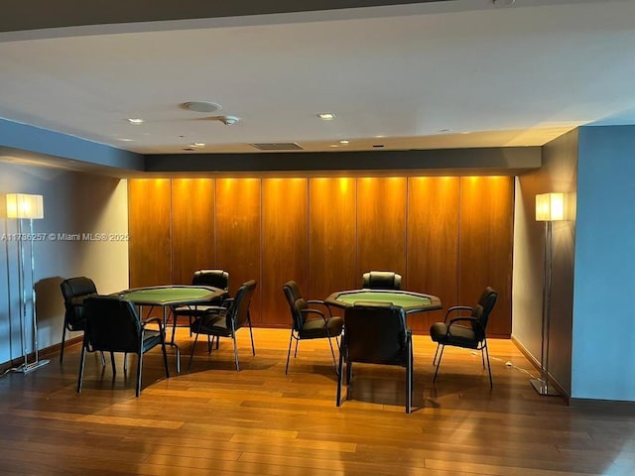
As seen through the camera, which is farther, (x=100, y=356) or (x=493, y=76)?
(x=100, y=356)

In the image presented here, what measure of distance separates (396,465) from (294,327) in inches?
82.0

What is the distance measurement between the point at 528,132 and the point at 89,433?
481 cm

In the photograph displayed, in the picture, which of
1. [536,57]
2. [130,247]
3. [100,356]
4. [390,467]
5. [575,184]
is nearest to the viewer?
[536,57]

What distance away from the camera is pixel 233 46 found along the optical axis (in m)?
2.18

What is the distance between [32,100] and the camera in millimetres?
3254

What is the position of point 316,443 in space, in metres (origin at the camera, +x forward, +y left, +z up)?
(3.40, 0.01, -1.59)

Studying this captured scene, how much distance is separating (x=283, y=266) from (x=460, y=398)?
11.7 ft

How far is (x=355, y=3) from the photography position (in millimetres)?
1572

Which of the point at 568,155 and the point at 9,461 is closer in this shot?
the point at 9,461

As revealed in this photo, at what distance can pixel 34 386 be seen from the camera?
180 inches

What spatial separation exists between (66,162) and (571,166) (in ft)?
17.6

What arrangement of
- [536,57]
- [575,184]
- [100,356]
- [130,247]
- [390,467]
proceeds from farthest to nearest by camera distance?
[130,247], [100,356], [575,184], [390,467], [536,57]

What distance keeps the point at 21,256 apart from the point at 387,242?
15.9 ft

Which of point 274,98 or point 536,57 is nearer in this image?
point 536,57

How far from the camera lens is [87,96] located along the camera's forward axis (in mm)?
3135

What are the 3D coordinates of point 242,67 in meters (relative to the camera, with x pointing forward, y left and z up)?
(2.51, 0.43, 0.97)

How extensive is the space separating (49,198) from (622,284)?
652cm

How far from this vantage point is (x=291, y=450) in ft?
10.8

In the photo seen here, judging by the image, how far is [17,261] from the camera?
5.17 meters

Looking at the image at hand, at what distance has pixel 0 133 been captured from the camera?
152 inches

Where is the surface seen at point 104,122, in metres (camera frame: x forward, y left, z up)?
(4.00, 1.94, 1.05)

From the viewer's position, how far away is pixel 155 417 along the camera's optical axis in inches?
151
